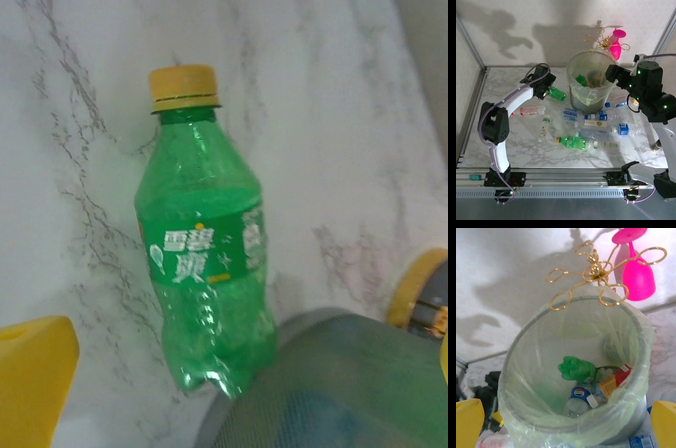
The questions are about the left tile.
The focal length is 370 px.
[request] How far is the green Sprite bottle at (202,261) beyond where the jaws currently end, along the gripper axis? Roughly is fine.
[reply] 0.06 m ahead.
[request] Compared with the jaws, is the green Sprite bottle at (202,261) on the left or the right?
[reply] Left, as far as I can tell.
